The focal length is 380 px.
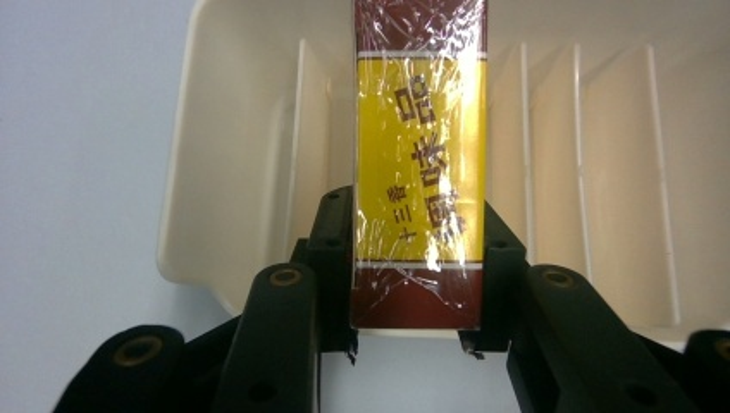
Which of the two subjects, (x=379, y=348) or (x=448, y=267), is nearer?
(x=448, y=267)

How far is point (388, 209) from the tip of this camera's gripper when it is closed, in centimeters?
3.8

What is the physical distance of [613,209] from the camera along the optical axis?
18.7 centimetres

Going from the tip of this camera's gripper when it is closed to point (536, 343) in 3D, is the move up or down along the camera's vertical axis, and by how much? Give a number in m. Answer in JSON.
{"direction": "down", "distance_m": 0.017}

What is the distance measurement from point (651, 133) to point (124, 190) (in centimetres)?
28.6

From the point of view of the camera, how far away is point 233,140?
0.173 metres

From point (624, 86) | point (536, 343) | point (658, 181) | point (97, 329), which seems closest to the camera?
point (536, 343)

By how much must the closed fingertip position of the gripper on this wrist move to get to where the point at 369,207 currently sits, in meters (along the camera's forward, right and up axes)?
(-0.037, -0.009, 0.007)

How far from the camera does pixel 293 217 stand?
0.544 feet

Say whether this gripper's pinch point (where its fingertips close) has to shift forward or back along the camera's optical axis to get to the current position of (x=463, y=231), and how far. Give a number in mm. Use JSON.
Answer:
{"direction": "back", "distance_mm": 37}

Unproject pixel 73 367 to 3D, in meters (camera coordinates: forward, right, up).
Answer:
(0.216, -0.170, -0.093)

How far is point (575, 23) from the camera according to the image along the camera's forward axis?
0.526ft

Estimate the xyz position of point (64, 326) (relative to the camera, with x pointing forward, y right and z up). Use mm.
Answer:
(220, -179, -71)

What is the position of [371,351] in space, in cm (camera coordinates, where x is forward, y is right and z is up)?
(20.8, 0.3, -8.1)

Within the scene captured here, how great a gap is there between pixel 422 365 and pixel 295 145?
0.448 feet

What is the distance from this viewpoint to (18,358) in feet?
0.716

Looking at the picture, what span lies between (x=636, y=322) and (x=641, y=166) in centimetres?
7.2

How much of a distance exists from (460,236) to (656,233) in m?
0.133

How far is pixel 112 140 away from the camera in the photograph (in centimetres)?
24.1

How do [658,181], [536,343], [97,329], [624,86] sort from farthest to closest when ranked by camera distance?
[97,329] > [624,86] > [658,181] > [536,343]

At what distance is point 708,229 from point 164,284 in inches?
11.14

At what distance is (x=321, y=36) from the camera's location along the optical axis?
17.4 centimetres

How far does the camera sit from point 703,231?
17.0 cm

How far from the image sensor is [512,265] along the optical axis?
7.8cm

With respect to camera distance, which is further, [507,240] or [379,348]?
[379,348]

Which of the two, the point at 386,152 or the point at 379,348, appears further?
the point at 379,348

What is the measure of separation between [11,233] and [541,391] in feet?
0.996
